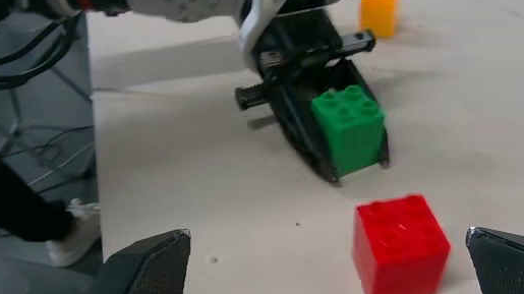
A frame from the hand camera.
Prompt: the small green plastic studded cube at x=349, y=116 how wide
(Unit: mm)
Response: around 32 mm

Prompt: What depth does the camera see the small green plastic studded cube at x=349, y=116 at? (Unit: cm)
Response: around 21.5 cm

